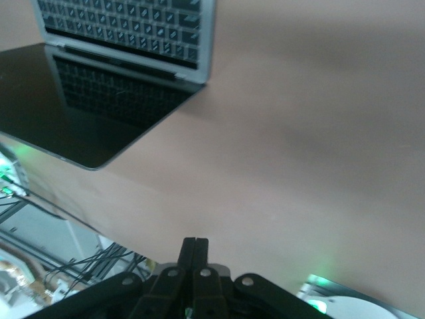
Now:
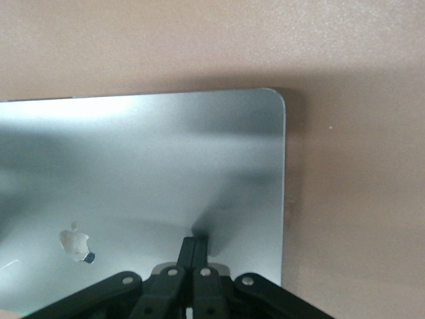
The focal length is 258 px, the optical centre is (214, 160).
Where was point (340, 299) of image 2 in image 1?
[243, 22]
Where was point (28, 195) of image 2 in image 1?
out of view
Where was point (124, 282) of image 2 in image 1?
on the gripper
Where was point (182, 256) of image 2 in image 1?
on the gripper
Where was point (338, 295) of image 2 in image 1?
[242, 19]
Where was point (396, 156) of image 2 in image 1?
out of view
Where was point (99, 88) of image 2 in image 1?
out of view
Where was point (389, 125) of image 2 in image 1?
out of view
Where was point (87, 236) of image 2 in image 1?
out of view
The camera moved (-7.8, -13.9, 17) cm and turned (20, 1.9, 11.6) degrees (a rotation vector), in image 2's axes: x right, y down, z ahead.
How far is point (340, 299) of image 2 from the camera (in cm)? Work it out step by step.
Match in image 1: (243, 22)
Lens distortion: small
Corrected for the turn = (243, 22) rotated by (-20, -1.9, -11.6) degrees = (215, 121)
Parallax in y = 121 - 299 = -178 px
Pixels from centre = 121 - 160 = -39 px
Depth = (focal length * move down - pixels from centre * move ahead) / parallax = (258 * (-13.9) - (-39) * 17) / (-178) = (-3586.2 - (-663)) / (-178) = -2923.2 / (-178) = 16.4 cm
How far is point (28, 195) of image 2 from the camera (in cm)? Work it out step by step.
Match in image 1: out of view, so can't triangulate
Estimated depth ~ 19.4 cm
